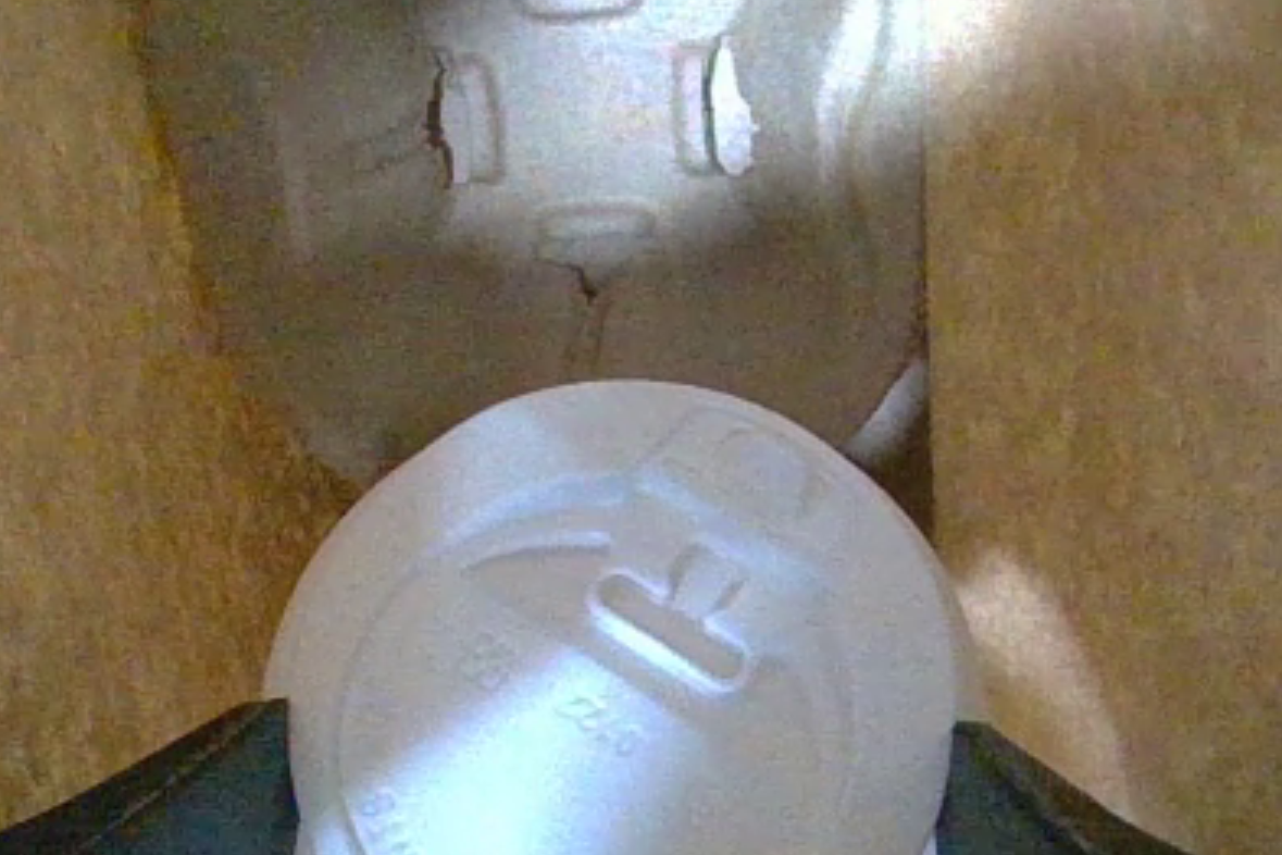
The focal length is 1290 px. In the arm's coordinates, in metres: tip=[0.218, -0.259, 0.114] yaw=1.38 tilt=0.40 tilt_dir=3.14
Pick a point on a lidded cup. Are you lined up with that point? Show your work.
Lidded cup: pixel (614, 680)
Spot straight below the gripper: (612, 743)
Offset right in the picture ≈ 0.003 m
Offset up in the picture ≈ 0.018 m
Picture right, in the arm's axes = (cos(yaw), sin(yaw)) = (cos(1.38), sin(1.38)) = (0.190, 0.982)
Picture up, in the arm's axes = (-sin(yaw), cos(yaw)) = (-0.982, 0.190)
Move = offset right × picture right + offset up × picture up = 0.003 × (0.190, 0.982) + 0.018 × (-0.982, 0.190) = (-0.017, 0.006) m
Goal = tip + move = (0.218, -0.259) + (-0.017, 0.006) = (0.201, -0.253) m
Distance to move = √((-0.017)² + 0.006²) = 0.018 m
Lined up (within 0.02 m)? 0.018 < 0.02, so yes
